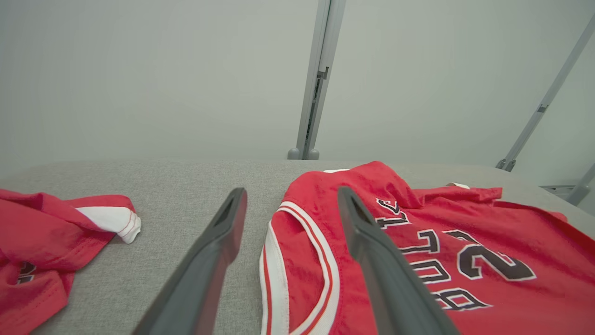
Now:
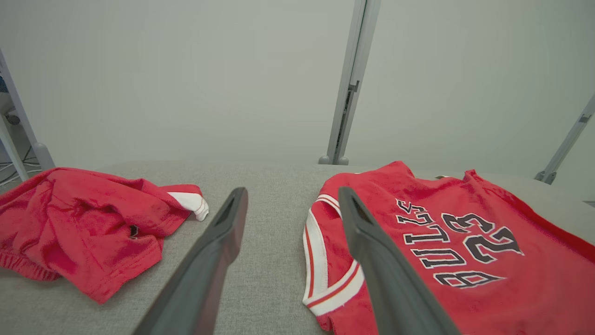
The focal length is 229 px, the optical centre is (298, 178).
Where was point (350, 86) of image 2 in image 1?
[319, 73]
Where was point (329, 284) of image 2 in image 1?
[291, 328]
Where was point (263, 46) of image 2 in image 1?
[220, 24]
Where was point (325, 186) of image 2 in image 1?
[290, 190]
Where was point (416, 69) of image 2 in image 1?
[387, 56]
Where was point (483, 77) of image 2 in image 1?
[452, 67]
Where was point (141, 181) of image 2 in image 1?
[40, 196]
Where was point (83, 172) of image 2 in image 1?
out of view
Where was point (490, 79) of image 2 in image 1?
[459, 69]
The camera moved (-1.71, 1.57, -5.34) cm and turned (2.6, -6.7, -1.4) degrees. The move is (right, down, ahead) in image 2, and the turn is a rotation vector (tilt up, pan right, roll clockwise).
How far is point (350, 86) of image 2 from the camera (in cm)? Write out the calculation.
Same point in image 1: (319, 73)
Lens distortion: small
Without the rotation = (319, 73) rotated by (-2.6, 6.7, 1.4) degrees = (348, 84)
Parallax in x = 348 − 350 = -2 px, too small to triangulate
Depth by eye ≈ 71.9 cm
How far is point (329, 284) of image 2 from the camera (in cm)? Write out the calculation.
Same point in image 1: (291, 328)
Lens distortion: small
Without the rotation = (291, 328) rotated by (-2.6, 6.7, 1.4) degrees = (314, 344)
Parallax in y = 344 − 284 = 60 px
Pixels from centre = 344 − 178 = 166 px
Depth = (focal length × move down − pixels from centre × move ahead) / parallax = (229 × 1.57 − 166 × (-5.34)) / 60 = (359.53 − (-886.44)) / 60 = 1245.97 / 60 = 20.8 cm
